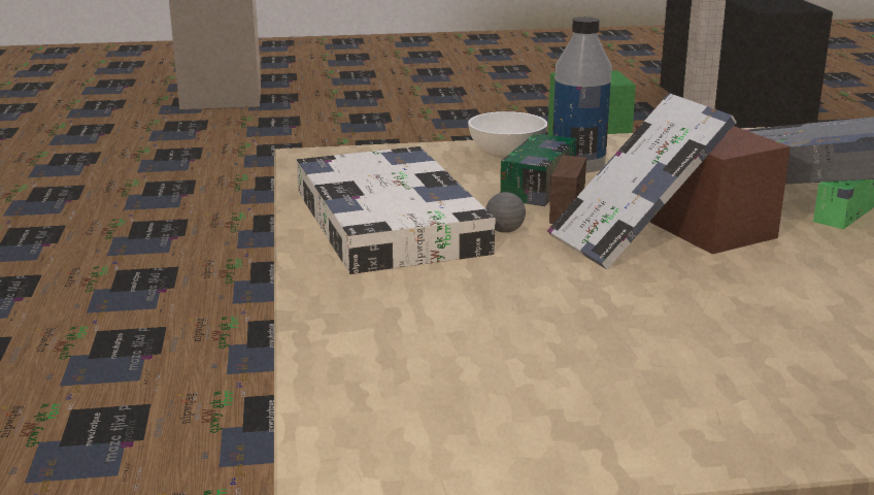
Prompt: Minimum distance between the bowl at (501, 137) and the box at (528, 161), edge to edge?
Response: about 2.4 centimetres

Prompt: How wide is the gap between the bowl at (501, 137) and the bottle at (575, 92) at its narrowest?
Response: about 1.3 centimetres

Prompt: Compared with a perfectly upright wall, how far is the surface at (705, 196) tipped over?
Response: about 0°

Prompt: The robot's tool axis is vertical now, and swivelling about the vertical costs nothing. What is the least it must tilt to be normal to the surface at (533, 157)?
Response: about 0°

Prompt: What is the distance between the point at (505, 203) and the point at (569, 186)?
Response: about 7.2 centimetres

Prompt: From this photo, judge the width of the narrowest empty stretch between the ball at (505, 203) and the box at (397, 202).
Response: about 1.1 centimetres

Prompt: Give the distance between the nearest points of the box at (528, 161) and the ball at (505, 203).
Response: about 6.0 centimetres

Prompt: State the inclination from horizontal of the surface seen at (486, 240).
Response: about 90°

